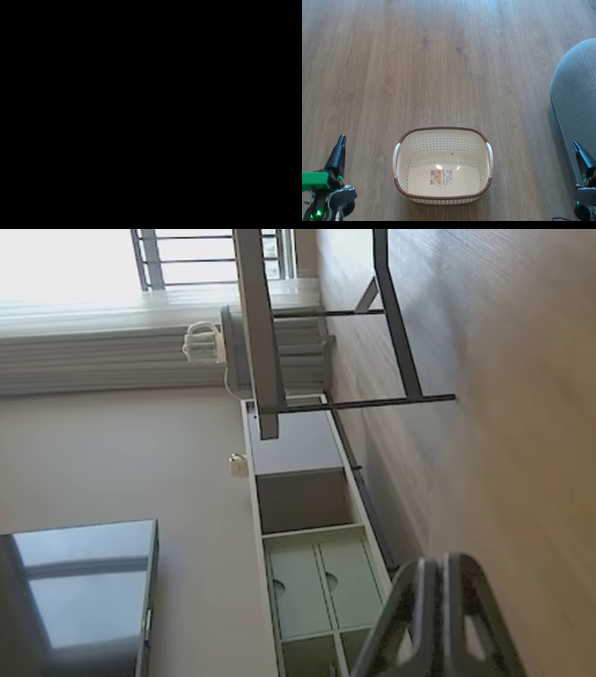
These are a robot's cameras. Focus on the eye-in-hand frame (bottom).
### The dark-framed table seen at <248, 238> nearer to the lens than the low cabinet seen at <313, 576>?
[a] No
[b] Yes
[b]

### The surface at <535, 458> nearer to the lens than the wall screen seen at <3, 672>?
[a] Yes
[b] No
[a]

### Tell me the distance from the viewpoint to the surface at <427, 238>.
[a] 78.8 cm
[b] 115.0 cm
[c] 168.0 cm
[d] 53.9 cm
[c]

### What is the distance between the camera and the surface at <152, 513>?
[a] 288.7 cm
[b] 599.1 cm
[a]

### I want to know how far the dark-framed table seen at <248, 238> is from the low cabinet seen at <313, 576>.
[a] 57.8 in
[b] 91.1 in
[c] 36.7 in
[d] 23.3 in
[c]

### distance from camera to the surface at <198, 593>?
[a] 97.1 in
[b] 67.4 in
[a]

